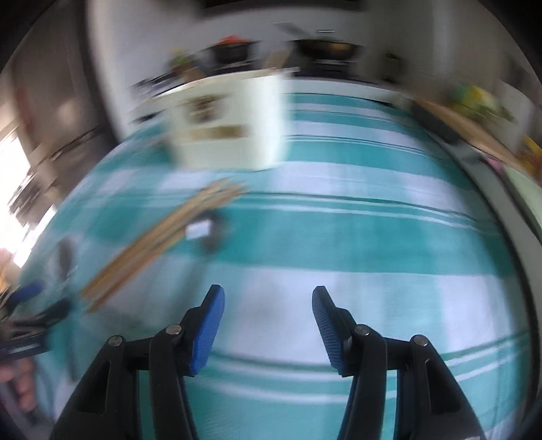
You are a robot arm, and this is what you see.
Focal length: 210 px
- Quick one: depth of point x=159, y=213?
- 23.5 cm.
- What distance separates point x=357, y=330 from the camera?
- 7.0 cm.
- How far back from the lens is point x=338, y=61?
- 59.8 cm.
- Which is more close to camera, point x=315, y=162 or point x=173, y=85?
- Point x=315, y=162.
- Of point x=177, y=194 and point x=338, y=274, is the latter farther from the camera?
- No.
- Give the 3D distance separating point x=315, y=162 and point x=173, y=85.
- 93.2 cm.
